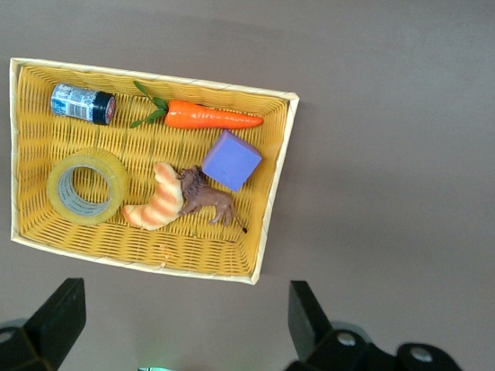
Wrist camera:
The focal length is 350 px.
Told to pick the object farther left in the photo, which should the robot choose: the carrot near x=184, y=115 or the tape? the tape
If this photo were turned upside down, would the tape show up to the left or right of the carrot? right
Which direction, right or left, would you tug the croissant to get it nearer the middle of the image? right
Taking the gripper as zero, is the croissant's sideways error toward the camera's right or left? left
